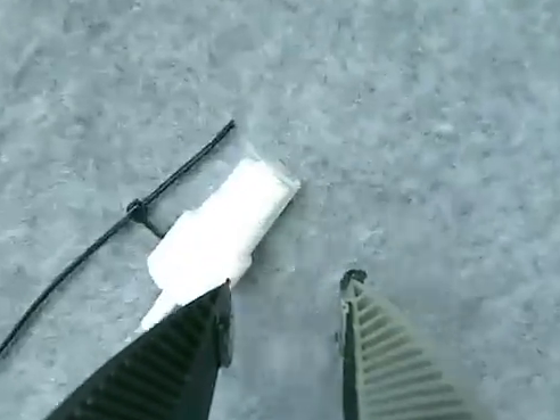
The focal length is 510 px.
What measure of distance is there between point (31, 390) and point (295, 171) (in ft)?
0.352

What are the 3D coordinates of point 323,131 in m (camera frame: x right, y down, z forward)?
(0.012, -0.021, 0.137)

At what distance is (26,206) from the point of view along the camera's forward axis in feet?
0.435

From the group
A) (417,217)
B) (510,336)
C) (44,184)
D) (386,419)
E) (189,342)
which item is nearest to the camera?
(386,419)

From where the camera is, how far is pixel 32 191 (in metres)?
0.131

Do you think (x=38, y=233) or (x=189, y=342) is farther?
(x=38, y=233)

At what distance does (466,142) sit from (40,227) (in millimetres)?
118

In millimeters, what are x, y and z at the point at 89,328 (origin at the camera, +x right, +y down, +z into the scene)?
(-57, 35, 151)

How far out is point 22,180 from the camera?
130mm

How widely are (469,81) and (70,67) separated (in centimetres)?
10.0

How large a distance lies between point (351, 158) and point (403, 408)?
2.81 inches

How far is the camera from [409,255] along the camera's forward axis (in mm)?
157

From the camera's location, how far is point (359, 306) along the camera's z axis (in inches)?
4.80

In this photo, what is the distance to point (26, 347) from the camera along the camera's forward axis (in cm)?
15.0

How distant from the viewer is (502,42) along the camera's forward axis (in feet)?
0.442

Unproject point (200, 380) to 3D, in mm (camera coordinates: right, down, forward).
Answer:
(-16, 36, 106)

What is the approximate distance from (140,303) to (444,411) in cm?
9.4

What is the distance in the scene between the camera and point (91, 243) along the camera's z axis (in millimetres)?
139

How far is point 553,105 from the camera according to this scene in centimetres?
14.4

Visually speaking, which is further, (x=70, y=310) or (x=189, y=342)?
(x=70, y=310)

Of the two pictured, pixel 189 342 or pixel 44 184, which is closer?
pixel 189 342

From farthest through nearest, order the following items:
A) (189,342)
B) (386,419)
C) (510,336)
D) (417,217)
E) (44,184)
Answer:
(510,336) > (417,217) > (44,184) > (189,342) > (386,419)

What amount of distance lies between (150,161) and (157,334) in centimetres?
4.6
